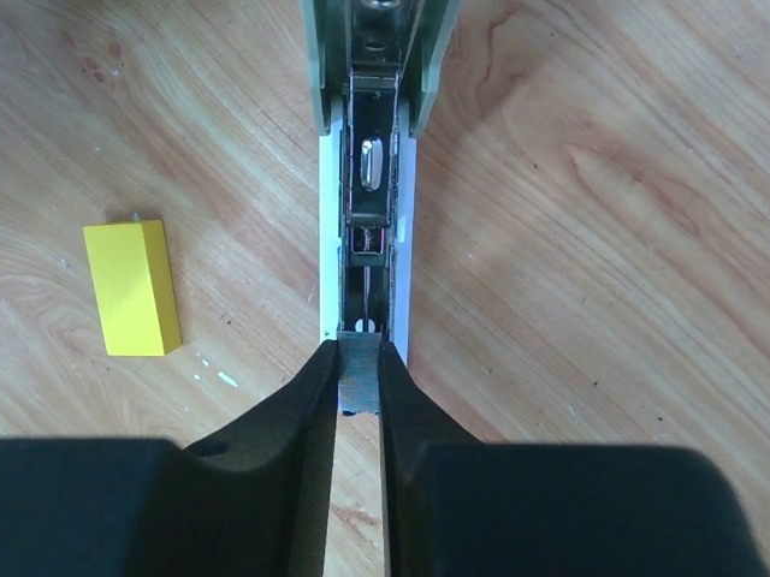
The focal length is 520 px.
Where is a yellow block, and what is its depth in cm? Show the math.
Location: (128, 255)
Opposite edges: (122, 223), (144, 354)
Apparent size = sqrt((144 - 122)**2 + (354 - 223)**2) = 133 px
Actual size ~ 4.9 cm
Distance from the camera = focal length * actual size / apparent size = 520 * 4.9 / 133 = 19.2 cm
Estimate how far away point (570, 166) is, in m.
0.160
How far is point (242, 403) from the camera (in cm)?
20.4
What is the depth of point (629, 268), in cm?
16.4
